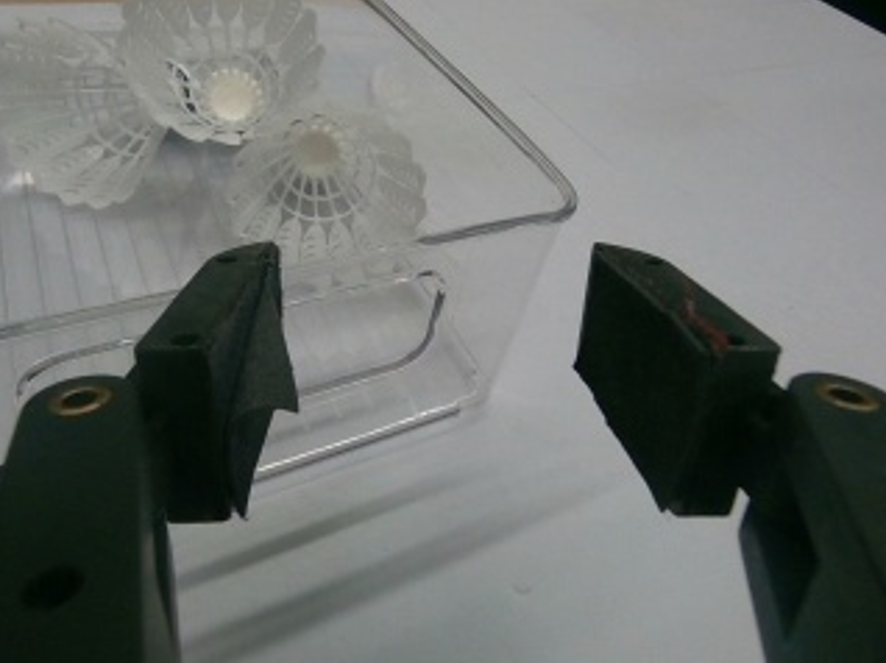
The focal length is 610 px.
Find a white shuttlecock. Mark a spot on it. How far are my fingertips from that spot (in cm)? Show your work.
Where the fingertips would meet: pixel (431, 302), depth ≈ 10.8 cm
White shuttlecock: pixel (218, 51), depth ≈ 21.9 cm
Forward = object depth - fingertip depth = 21.9 - 10.8 = 11.1 cm
Right of the fingertips ≈ -7.3 cm
Down from the fingertips ≈ -9.7 cm
Distance = √(forward² + right² + down²) = √(11.1² + (-7.3)² + (-9.7)²) = 16.4 cm
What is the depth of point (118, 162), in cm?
22.6
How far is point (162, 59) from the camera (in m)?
0.210
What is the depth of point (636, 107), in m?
0.360
